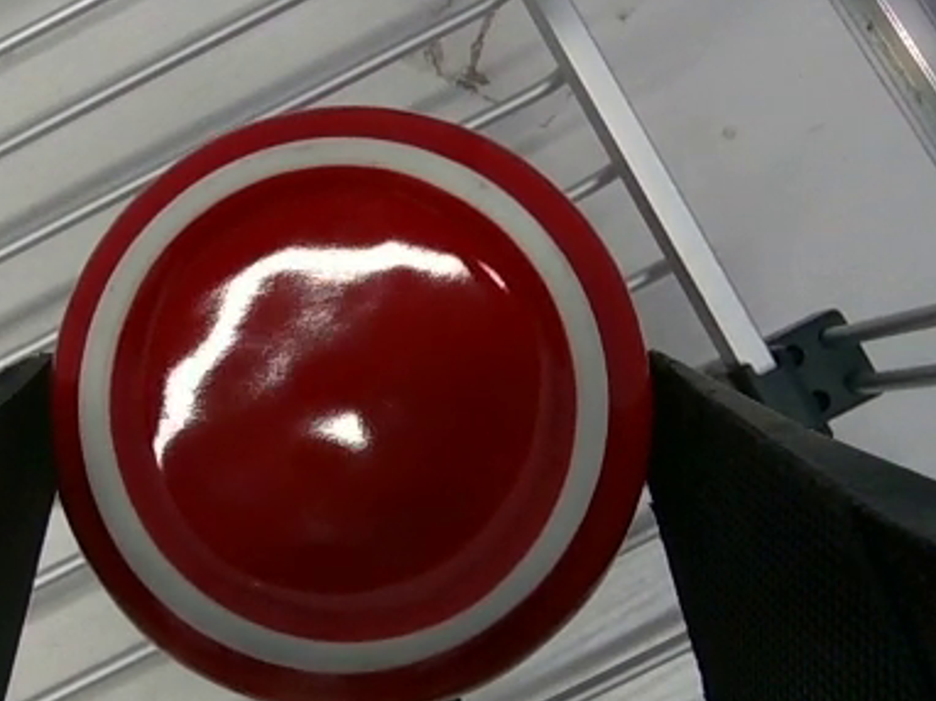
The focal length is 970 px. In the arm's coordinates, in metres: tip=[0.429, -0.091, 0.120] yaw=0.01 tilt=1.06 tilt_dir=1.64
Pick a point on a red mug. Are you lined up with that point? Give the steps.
Red mug: pixel (351, 373)
Where the gripper would land if lowered straight down: (343, 363)
Error right in the picture ≈ 0.004 m
Error up in the picture ≈ -0.002 m
Picture right, in the arm's axes = (cos(yaw), sin(yaw)) = (cos(0.01), sin(0.01)) = (1.000, 0.010)
Picture up, in the arm's axes = (-sin(yaw), cos(yaw)) = (-0.010, 1.000)
Move = error right × picture right + error up × picture up = 0.004 × (1.000, 0.010) + (-0.002) × (-0.010, 1.000) = (0.004, -0.002) m
Target = tip + move = (0.429, -0.091) + (0.004, -0.002) = (0.433, -0.093) m
Length of the move = √(0.004² + (-0.002)²) = 0.004 m
Lined up (within 0.02 m)? 0.004 < 0.02, so yes
